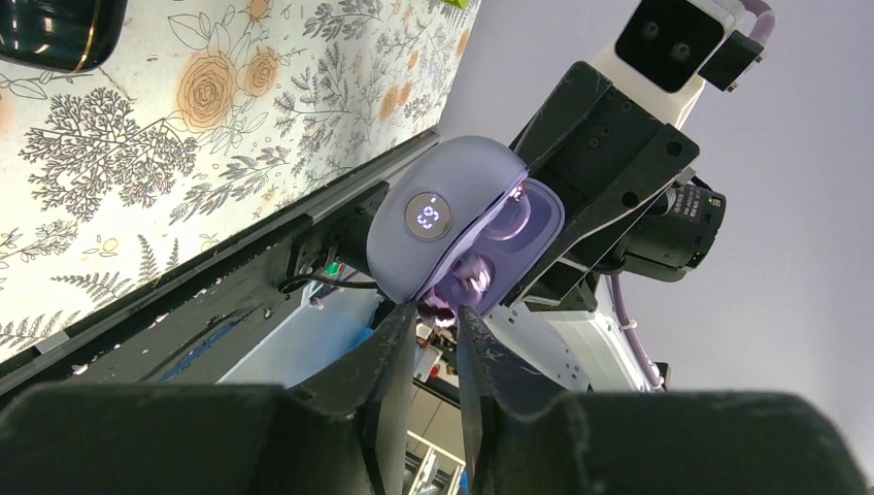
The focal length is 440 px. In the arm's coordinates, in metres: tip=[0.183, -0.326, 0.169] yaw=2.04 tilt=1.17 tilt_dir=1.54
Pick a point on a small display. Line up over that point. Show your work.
Small display: pixel (429, 217)
Going straight down, the gripper lands at: (55, 121)
Offset right in the image ≈ 0.024 m
Offset up in the image ≈ 0.016 m (measured in the arm's xy plane; from this camera angle, the point appears below the landing spot)
Image right, in the arm's axes = (cos(yaw), sin(yaw)) = (cos(2.04), sin(2.04)) = (-0.452, 0.892)
Image up, in the arm's axes = (-sin(yaw), cos(yaw)) = (-0.892, -0.452)
Move = offset right × image right + offset up × image up = 0.024 × (-0.452, 0.892) + 0.016 × (-0.892, -0.452) = (-0.025, 0.014) m
Target = tip + move = (0.183, -0.326) + (-0.025, 0.014) = (0.158, -0.312) m
Distance to move = √((-0.025)² + 0.014²) = 0.029 m
Lined up before the move (within 0.02 m)? 0.029 ≥ 0.02, so no
